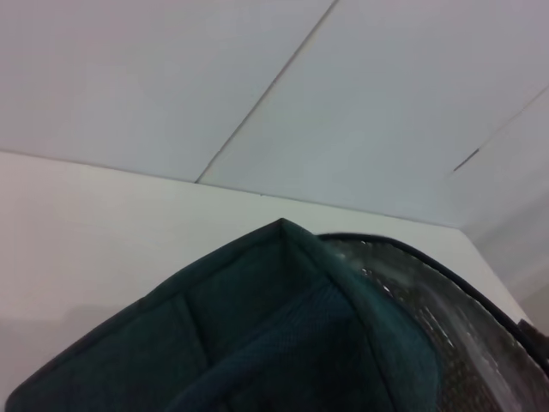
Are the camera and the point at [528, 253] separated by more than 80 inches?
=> No
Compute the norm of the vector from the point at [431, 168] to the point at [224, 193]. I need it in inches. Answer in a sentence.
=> The distance separating the point at [431, 168] and the point at [224, 193] is roughly 11.9 inches.
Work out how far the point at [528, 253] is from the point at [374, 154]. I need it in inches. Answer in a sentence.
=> The distance of the point at [528, 253] from the point at [374, 154] is about 31.0 inches.
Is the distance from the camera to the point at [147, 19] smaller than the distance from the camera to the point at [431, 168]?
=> Yes
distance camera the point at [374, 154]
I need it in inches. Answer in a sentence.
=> From the lens, the point at [374, 154] is about 24.2 inches away.
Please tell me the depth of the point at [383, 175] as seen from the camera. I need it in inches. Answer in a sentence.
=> The estimated depth of the point at [383, 175] from the camera is 26.2 inches.
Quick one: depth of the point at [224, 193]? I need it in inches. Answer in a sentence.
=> The camera is separated from the point at [224, 193] by 21.7 inches.
